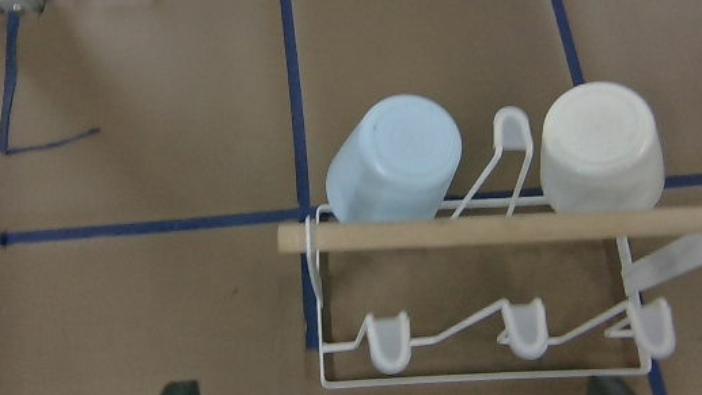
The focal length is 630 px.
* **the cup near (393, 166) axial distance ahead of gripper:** 17.8 centimeters.
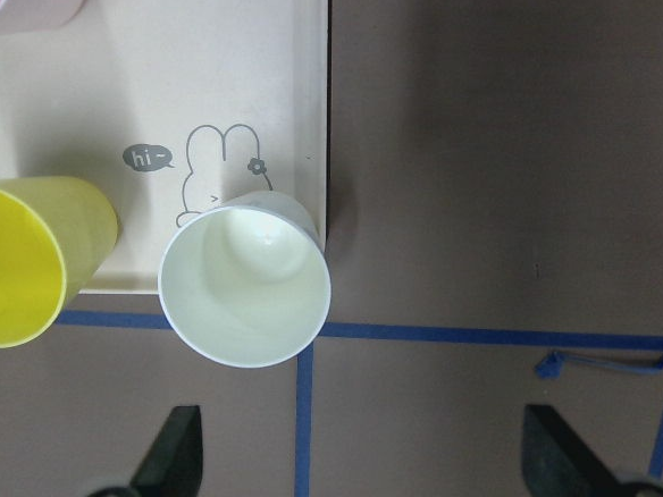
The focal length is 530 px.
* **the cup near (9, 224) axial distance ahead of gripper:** 13.1 centimeters.
